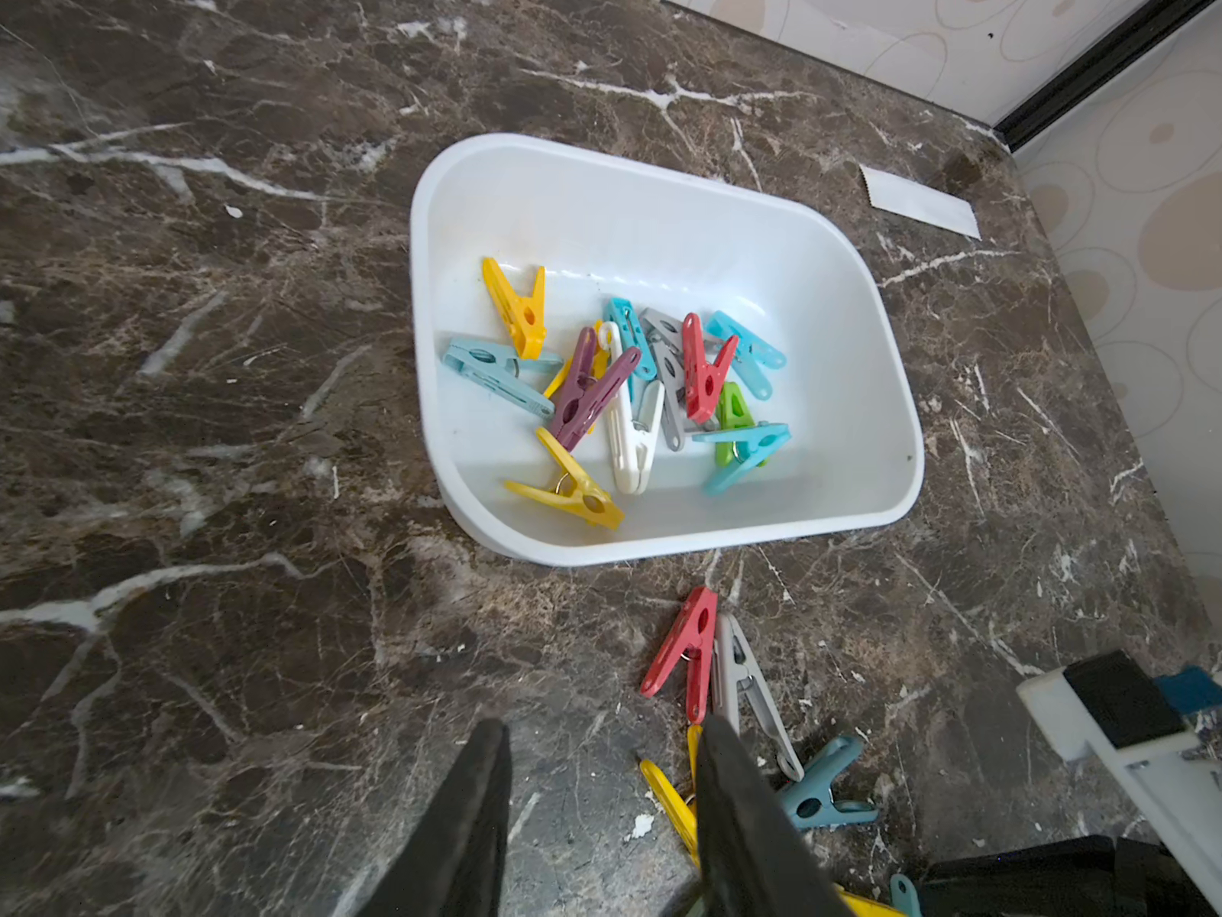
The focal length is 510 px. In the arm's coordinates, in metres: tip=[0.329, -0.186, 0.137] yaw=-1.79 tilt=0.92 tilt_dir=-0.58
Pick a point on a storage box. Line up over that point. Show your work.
Storage box: at (667, 197)
Spot straight below the gripper: (468, 708)
Error right in the picture ~ 0.064 m
Error up in the picture ~ 0.211 m
Picture right, in the arm's axes = (cos(yaw), sin(yaw)) = (cos(-1.79), sin(-1.79)) = (-0.217, -0.976)
Picture up, in the arm's axes = (-sin(yaw), cos(yaw)) = (0.976, -0.217)
Move = error right * picture right + error up * picture up = 0.064 * (-0.217, -0.976) + 0.211 * (0.976, -0.217) = (0.192, -0.108) m
Goal = tip + move = (0.329, -0.186) + (0.192, -0.108) = (0.521, -0.294) m
Distance to move = sqrt(0.192**2 + (-0.108)**2) = 0.220 m
Lined up to begin with (within 0.02 m)? 0.220 >= 0.02, so no
